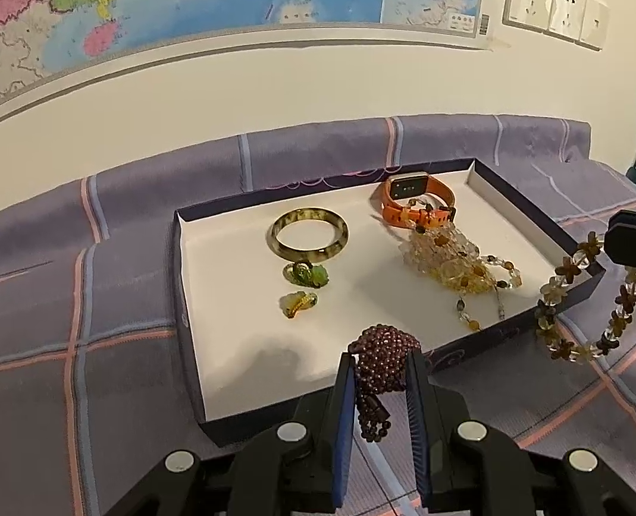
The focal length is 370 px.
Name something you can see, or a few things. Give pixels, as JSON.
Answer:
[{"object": "purple bead bracelet", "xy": [384, 351]}, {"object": "brown flower-bead strand", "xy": [585, 305]}]

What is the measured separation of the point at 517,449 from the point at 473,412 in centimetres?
13.4

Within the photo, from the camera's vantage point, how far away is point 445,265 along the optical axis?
257 mm

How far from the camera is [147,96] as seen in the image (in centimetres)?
30.5

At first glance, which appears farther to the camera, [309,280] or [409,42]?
[409,42]

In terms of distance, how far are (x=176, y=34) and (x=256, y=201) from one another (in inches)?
7.22

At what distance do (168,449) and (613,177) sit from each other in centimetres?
61.6

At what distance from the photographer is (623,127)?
1.821ft

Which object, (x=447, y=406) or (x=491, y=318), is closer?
(x=447, y=406)

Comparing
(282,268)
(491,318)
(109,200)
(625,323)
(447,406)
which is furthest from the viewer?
(109,200)

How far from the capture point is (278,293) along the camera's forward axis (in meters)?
0.253

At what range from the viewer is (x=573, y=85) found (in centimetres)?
44.8

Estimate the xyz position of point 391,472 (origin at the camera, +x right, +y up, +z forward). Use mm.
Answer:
(34, -110, 160)

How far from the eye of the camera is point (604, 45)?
0.406m

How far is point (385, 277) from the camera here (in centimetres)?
26.4

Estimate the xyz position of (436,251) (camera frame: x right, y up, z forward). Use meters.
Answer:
(0.089, 0.005, 0.264)

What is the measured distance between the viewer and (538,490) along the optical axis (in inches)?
2.19

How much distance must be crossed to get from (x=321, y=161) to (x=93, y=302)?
0.876 feet
